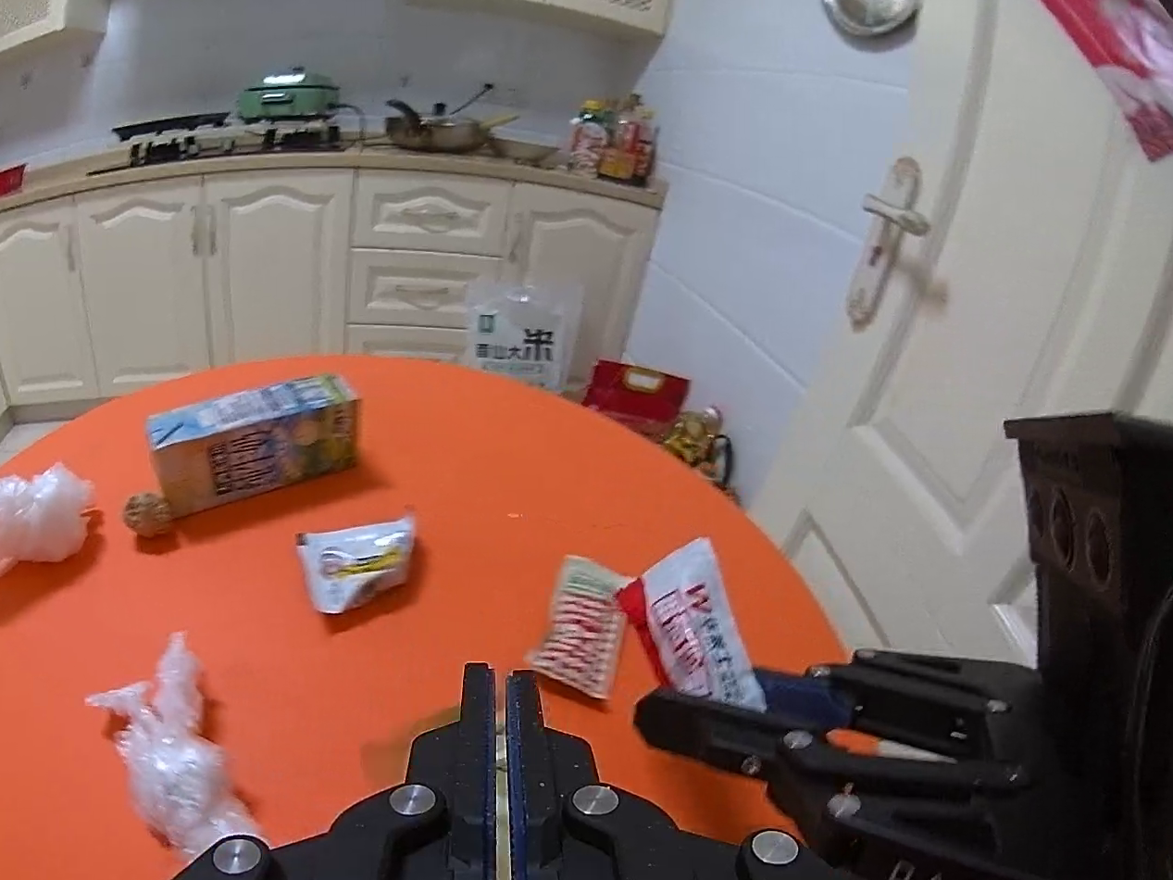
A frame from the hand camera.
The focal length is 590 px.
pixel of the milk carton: (256, 451)
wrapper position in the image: (691, 622)
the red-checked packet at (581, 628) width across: 39 millimetres
